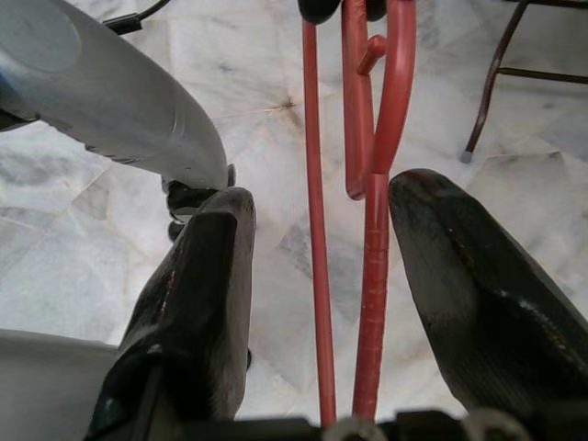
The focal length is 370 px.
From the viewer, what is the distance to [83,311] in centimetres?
76.6

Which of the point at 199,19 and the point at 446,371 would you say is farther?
the point at 199,19

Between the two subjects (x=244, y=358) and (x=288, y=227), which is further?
(x=288, y=227)

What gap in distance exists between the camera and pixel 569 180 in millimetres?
865

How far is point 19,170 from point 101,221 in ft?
0.844

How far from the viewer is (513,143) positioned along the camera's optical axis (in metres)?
0.891

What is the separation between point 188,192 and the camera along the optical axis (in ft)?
1.425

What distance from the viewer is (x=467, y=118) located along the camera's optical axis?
0.915 m

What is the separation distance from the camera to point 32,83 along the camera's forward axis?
9.03 inches

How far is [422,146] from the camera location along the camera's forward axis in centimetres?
88.8

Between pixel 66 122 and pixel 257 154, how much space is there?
61.3 cm

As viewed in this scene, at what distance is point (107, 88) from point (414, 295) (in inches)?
10.18

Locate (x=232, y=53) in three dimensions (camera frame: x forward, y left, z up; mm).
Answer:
(975, 161, 425)

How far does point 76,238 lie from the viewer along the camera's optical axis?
0.820 meters

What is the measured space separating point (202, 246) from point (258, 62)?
0.987 meters

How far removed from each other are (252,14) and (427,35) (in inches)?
19.24

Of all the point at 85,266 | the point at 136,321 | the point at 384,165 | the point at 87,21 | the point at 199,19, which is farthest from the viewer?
the point at 199,19

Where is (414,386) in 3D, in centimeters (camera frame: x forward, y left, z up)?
(69.2, -22.5, -31.8)

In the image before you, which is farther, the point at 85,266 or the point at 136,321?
the point at 85,266

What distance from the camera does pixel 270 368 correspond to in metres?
0.718

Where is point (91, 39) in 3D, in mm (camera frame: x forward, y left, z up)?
(247, 135, 117)

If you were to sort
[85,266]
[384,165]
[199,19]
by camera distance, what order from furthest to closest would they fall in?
1. [199,19]
2. [85,266]
3. [384,165]

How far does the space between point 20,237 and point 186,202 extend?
618 mm
